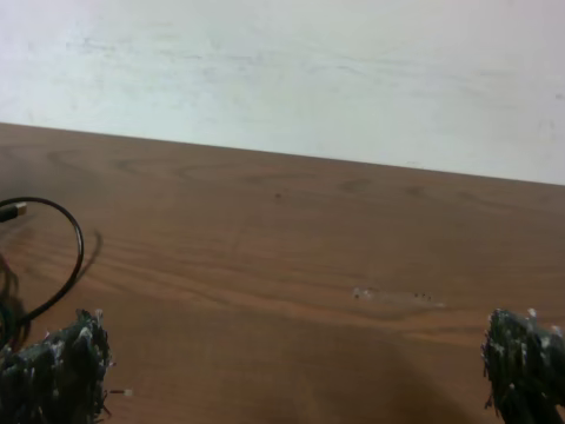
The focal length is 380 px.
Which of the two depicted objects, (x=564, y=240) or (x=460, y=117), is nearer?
(x=564, y=240)

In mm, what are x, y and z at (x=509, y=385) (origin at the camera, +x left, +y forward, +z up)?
(-48, 80, -37)

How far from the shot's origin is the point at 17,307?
315 mm

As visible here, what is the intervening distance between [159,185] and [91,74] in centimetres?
24.4

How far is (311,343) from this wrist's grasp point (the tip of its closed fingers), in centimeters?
21.8

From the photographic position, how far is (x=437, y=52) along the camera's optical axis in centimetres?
50.5

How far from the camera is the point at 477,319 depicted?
0.330 meters

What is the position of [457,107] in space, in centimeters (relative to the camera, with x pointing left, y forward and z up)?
(-24.9, 53.7, 14.8)

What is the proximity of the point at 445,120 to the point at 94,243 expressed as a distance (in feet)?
1.591

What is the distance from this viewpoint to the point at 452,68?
0.512 metres

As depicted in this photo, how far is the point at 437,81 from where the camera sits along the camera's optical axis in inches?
20.60

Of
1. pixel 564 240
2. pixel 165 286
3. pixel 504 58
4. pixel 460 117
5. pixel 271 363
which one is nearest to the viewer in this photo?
pixel 271 363

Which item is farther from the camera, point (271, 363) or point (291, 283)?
point (291, 283)

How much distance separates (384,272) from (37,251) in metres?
0.344

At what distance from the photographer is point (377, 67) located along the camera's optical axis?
524 millimetres

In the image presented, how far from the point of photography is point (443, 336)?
313mm

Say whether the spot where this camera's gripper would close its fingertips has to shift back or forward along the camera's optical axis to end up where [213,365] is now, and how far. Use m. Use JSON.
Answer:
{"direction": "forward", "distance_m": 0.184}

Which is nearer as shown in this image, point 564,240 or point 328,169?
point 564,240

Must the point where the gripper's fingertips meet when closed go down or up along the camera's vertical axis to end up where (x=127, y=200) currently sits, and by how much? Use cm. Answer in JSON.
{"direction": "up", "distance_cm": 4.8}

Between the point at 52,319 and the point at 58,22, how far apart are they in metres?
0.471

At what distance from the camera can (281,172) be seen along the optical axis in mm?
555

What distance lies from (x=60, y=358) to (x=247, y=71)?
52.8cm

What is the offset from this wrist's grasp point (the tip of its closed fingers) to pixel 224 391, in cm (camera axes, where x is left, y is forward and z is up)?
(4.1, 16.7, -8.9)

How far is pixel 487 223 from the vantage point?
46.8cm

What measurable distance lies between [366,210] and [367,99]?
0.174m

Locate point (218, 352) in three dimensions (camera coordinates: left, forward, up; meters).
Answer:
(0.048, 0.289, -0.106)

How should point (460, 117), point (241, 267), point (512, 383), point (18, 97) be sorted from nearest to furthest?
point (512, 383)
point (241, 267)
point (460, 117)
point (18, 97)
